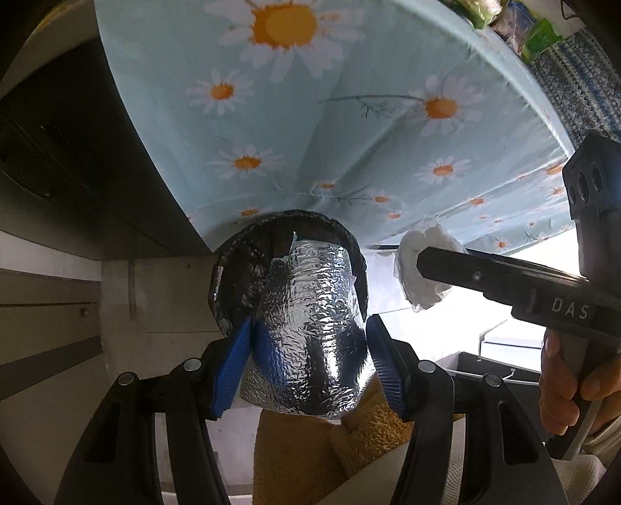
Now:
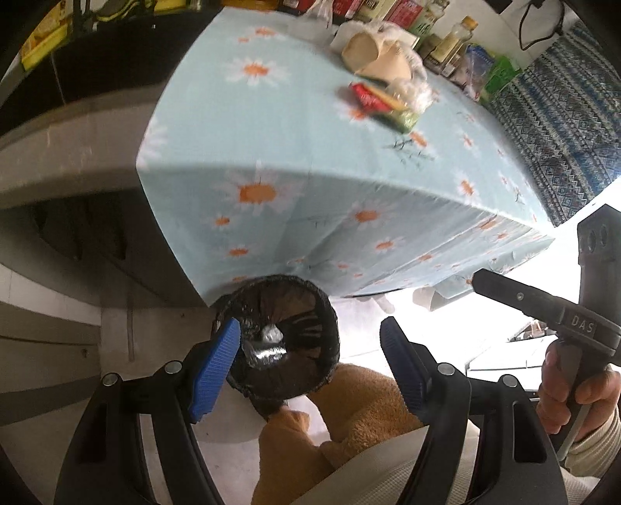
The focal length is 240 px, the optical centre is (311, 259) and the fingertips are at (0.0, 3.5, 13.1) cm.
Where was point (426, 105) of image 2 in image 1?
[494, 11]
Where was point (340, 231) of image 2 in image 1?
[397, 133]
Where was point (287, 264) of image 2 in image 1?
[311, 192]
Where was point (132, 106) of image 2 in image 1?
out of view
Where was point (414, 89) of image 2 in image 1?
out of view
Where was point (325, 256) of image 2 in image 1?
[363, 182]
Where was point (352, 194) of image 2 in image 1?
[433, 57]
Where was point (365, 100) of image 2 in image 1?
out of view
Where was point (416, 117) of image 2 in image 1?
[487, 15]
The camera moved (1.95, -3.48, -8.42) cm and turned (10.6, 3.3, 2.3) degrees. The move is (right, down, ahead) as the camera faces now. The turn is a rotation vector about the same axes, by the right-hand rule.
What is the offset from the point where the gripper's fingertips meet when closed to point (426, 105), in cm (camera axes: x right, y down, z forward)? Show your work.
Same point in image 1: (494, 11)
Lens distortion: too large to triangulate
Depth ≈ 19.5 cm
Right of the camera ≈ 12.2 cm
Down from the camera ≈ -16.3 cm
Offset = (right, down, depth) − fingertips = (12.2, -16.3, 19.5) − (0.0, 3.5, 13.1) = (12.2, -19.8, 6.4) cm
Between the fingers? no
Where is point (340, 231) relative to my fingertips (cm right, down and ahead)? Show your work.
Same point in image 1: (397, 133)
Lens distortion: too large to triangulate
Depth ≈ 25.0 cm
Right of the camera = (x − centre x) × depth / focal length = (340 − 311) × 25.0 / 240 = 3.0 cm
Down from the camera = (y − centre y) × depth / focal length = (231 − 259) × 25.0 / 240 = -2.9 cm
Offset = (right, down, depth) − fingertips = (3.0, -2.9, 25.0) − (0.0, 3.5, 13.1) = (3.0, -6.4, 11.9) cm
Between the fingers? no
